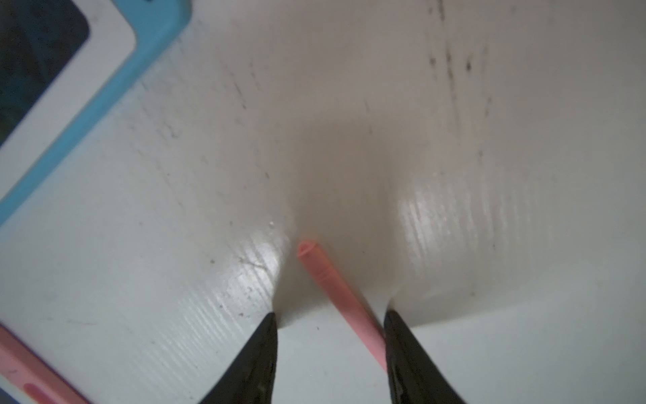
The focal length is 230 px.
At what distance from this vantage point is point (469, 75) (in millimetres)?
66

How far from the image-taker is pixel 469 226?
0.262 ft

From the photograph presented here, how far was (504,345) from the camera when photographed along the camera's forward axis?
96 mm

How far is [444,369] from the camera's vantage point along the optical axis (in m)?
0.102

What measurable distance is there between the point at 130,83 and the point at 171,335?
0.094 m

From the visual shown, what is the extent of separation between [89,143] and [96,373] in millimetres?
106

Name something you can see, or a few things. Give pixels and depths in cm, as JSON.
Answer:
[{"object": "stylus", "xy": [332, 290], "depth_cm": 8.9}]

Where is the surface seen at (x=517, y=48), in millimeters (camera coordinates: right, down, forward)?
(54, -39, 63)

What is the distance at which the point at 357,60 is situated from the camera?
65 mm

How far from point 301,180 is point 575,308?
118 mm

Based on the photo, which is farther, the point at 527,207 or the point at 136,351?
the point at 136,351

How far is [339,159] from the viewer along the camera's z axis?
0.242 ft

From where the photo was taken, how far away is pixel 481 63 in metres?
0.065

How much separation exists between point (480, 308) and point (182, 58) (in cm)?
13.3

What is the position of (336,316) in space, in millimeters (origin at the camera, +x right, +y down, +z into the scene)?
(5, 45, 94)

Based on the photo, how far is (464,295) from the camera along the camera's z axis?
8.9 centimetres
